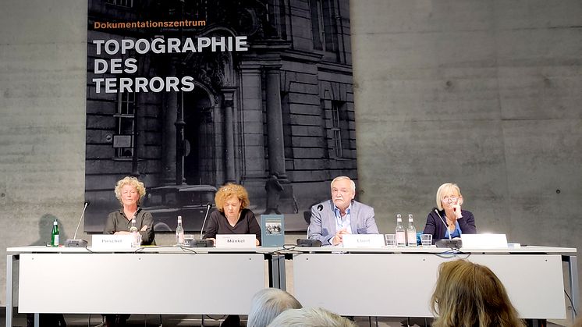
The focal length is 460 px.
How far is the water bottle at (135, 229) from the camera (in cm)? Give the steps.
Opposite edges: (133, 216), (136, 247)
Physical size: about 19.6 cm
Size in pixels = sqrt((136 - 133)^2 + (247 - 216)^2) = 31 px
Depth = focal length * physical size / size in pixels = 460 * 19.6 / 31 = 290.8 cm
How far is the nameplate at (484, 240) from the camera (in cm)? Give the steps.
Opposite edges: (461, 241), (507, 240)
Physical size: about 25.8 cm
Size in pixels = sqrt((507 - 461)^2 + (241 - 240)^2) = 46 px
Depth = focal length * physical size / size in pixels = 460 * 25.8 / 46 = 258.0 cm
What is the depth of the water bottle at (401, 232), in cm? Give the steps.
Opposite edges: (398, 213), (402, 246)
Physical size: about 19.7 cm
Size in pixels = sqrt((402 - 398)^2 + (246 - 213)^2) = 33 px
Depth = focal length * physical size / size in pixels = 460 * 19.7 / 33 = 274.6 cm
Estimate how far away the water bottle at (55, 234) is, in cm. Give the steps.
Opposite edges: (55, 219), (54, 246)
Physical size: about 18.0 cm
Size in pixels = sqrt((55 - 54)^2 + (246 - 219)^2) = 27 px
Depth = focal length * physical size / size in pixels = 460 * 18.0 / 27 = 306.7 cm
